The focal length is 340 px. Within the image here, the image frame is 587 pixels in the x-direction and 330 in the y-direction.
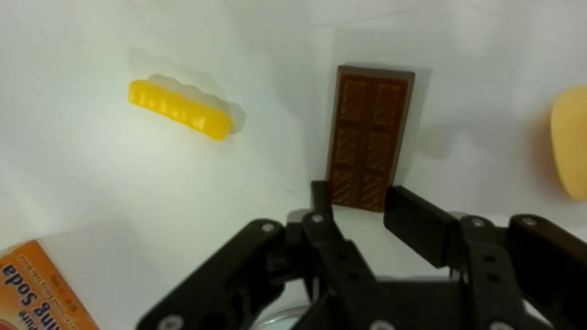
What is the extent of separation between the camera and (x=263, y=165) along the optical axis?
18.3 cm

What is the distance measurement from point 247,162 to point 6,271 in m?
0.180

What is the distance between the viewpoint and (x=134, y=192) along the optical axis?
21.0 cm

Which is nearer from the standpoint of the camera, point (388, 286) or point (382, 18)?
point (388, 286)

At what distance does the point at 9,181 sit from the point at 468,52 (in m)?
0.287

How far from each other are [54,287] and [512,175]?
299mm

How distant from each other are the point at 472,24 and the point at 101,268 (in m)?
0.272

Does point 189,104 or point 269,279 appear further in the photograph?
point 189,104

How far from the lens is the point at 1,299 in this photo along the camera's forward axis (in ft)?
0.692

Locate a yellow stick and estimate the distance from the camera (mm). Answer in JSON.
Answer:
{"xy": [179, 109], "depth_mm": 169}

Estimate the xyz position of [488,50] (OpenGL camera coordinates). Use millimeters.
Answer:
(81, 49, -142)

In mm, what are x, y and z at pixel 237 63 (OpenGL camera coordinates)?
(-29, 51, -167)

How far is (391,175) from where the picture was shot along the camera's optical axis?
15.4cm

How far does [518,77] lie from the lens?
0.467 ft

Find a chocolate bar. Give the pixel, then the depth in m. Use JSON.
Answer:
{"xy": [369, 133], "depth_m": 0.148}

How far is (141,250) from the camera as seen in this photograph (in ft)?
0.745

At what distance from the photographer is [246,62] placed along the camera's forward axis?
166 mm

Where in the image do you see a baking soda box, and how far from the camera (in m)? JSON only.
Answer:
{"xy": [41, 294], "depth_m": 0.232}

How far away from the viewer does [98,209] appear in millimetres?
222

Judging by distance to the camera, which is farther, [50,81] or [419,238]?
[50,81]
